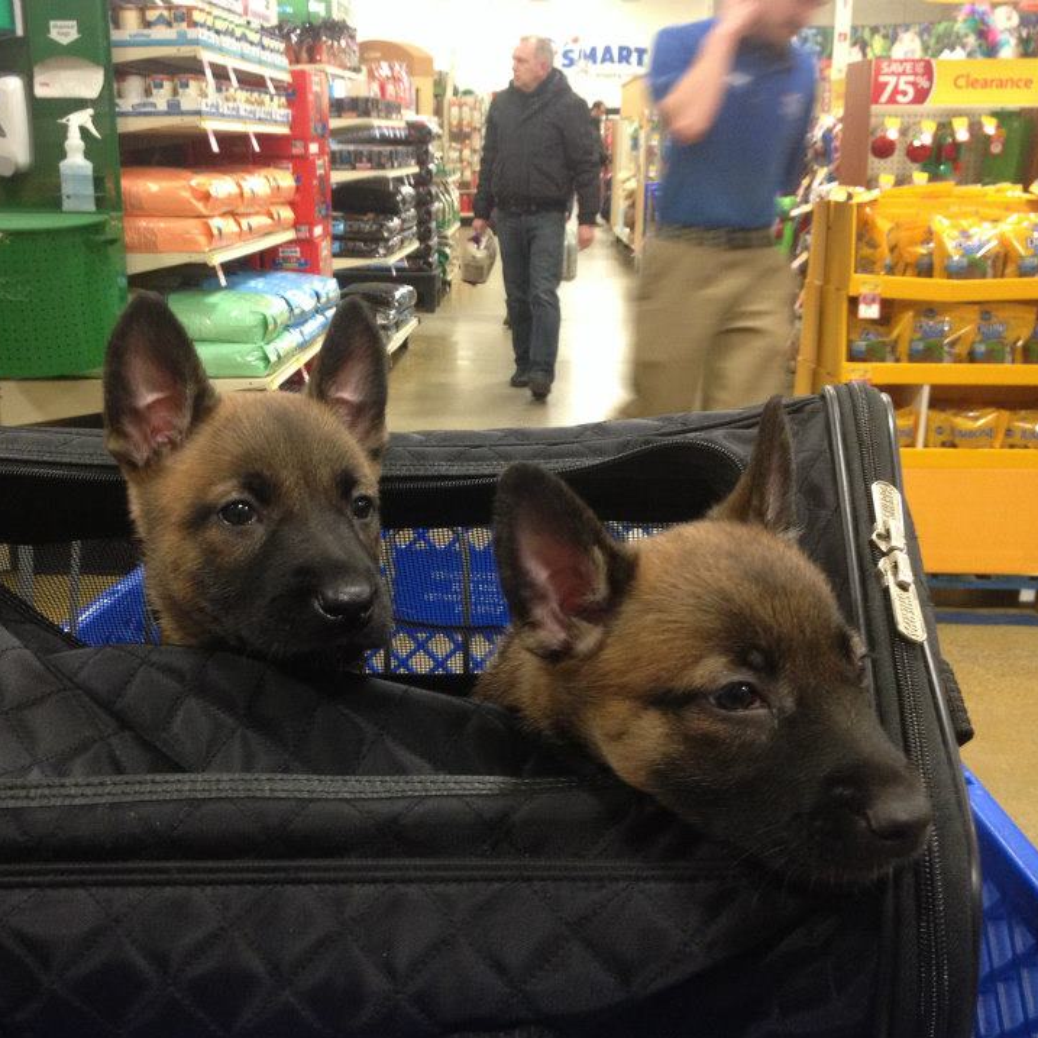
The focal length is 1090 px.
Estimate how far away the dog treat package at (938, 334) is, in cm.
367.6
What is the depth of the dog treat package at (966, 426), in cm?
379.7
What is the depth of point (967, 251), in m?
3.553
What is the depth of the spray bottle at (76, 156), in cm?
319.9
